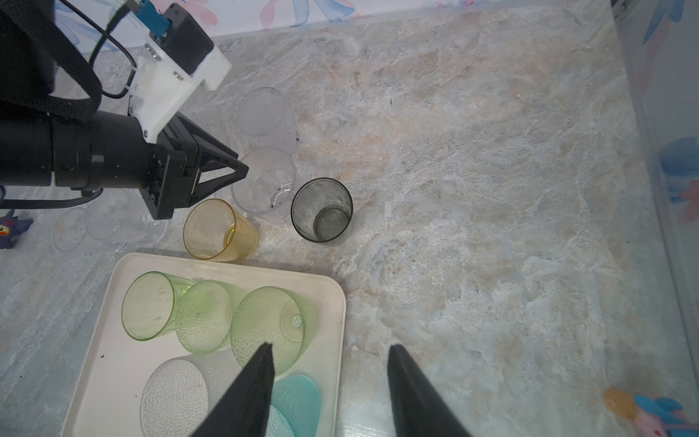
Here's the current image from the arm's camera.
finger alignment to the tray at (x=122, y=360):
31 centimetres left / 26 centimetres down
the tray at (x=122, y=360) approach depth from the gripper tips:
18 centimetres
